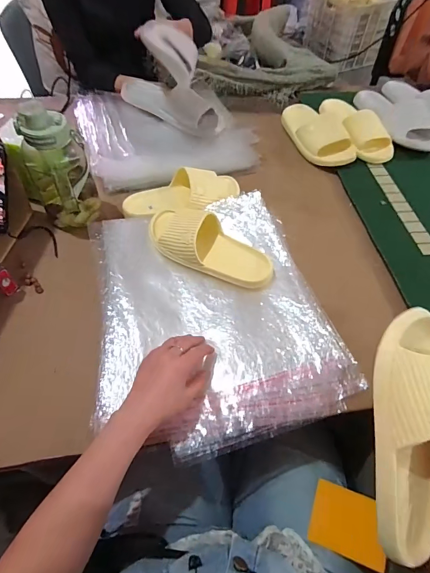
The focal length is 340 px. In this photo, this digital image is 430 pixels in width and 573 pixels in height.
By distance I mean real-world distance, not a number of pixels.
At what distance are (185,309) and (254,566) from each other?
348 mm

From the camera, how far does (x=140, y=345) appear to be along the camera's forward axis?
52.9 centimetres

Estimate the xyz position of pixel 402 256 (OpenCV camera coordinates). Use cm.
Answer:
(36.3, -5.8, 67.1)

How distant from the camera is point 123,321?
21.43 inches

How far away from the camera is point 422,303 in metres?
0.611

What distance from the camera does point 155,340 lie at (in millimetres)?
537

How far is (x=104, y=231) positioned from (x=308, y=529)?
593 mm

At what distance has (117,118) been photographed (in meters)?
0.852

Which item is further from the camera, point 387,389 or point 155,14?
point 155,14

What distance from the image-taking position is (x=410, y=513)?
0.372 meters

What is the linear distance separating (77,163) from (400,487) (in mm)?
658

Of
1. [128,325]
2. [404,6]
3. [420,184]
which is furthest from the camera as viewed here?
[404,6]

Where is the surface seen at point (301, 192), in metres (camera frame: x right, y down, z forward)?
(0.194, -0.213, 0.784)

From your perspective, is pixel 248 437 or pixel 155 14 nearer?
pixel 248 437

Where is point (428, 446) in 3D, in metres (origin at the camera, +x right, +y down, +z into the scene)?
(0.243, 0.182, 0.390)

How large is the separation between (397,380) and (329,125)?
0.695m

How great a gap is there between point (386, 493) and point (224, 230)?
18.79 inches

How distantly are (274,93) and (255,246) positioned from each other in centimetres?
63.5

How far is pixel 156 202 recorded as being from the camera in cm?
71.7

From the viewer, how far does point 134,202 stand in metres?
0.705

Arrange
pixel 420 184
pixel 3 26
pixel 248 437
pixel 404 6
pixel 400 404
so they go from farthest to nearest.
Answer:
pixel 404 6 → pixel 3 26 → pixel 420 184 → pixel 248 437 → pixel 400 404

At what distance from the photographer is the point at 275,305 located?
0.580m

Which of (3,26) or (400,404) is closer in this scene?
(400,404)
